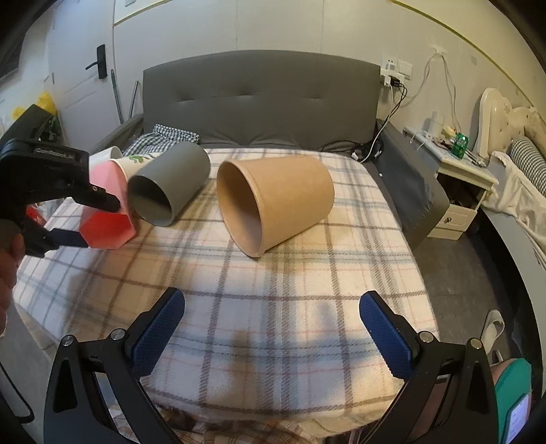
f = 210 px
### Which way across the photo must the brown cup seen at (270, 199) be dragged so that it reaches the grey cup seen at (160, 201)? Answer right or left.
Left

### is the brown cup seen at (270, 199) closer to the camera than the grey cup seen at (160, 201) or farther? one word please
Closer

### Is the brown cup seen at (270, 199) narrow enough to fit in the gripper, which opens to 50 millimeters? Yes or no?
No

